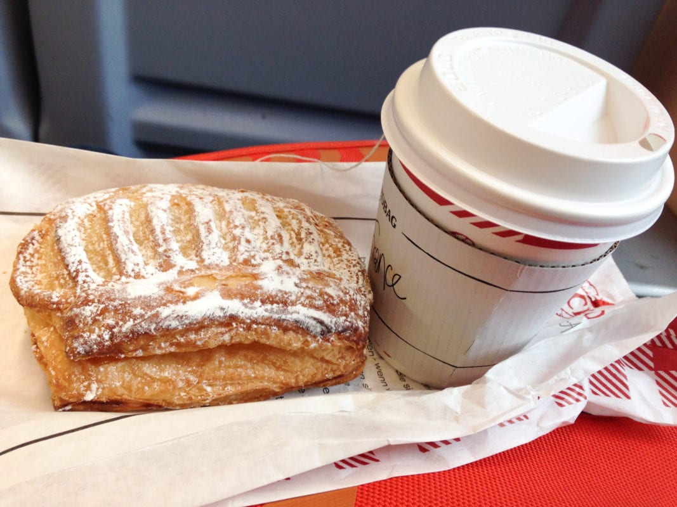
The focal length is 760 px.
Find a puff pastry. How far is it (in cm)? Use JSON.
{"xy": [189, 299], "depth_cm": 25.2}
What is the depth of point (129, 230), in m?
0.27
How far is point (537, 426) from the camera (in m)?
0.27
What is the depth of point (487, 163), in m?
0.21
